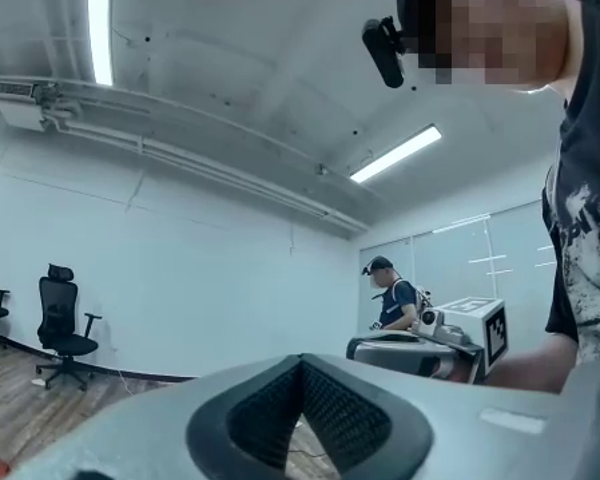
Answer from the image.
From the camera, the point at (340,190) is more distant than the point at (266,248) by 2.7 ft.
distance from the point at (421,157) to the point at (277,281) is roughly 10.2 ft
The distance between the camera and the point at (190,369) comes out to 6.9 ft.
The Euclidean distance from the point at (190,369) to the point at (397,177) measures 14.5 ft.
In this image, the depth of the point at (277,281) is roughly 10.2 ft.
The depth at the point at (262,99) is 8.6 ft.
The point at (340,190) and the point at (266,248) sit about 6.4 ft from each other.
